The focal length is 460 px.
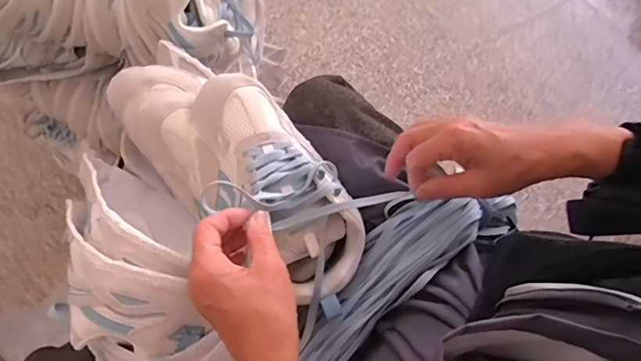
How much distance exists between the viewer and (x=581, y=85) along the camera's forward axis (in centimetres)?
111.3

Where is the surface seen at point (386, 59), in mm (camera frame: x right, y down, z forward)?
(164, -300, 1141)

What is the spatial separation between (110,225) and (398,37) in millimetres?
971

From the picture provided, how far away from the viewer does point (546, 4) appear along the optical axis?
1211 millimetres

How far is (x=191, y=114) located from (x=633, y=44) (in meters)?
1.18

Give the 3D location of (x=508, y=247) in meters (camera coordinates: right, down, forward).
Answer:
(0.168, 0.060, 0.411)

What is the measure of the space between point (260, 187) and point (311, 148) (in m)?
0.10

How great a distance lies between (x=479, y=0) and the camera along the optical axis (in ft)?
4.04

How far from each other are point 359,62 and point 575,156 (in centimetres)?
84.0

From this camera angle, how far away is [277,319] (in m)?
0.31

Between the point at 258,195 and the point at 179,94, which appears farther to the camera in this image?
the point at 179,94

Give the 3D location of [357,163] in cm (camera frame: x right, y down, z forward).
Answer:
(3.9, -1.8, 48.1)

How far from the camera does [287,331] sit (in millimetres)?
313

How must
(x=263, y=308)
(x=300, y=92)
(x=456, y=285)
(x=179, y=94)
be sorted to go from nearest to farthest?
(x=263, y=308)
(x=456, y=285)
(x=179, y=94)
(x=300, y=92)

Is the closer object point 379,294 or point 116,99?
point 379,294

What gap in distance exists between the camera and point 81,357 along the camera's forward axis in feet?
1.41

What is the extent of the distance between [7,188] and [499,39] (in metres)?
1.21

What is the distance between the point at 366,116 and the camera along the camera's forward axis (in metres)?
0.51

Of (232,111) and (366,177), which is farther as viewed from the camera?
(366,177)

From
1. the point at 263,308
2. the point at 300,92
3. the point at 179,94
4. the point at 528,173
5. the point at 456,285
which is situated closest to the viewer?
the point at 263,308

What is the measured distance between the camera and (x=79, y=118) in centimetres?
75.4

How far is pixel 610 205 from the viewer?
368 mm

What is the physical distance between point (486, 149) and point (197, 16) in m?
0.40
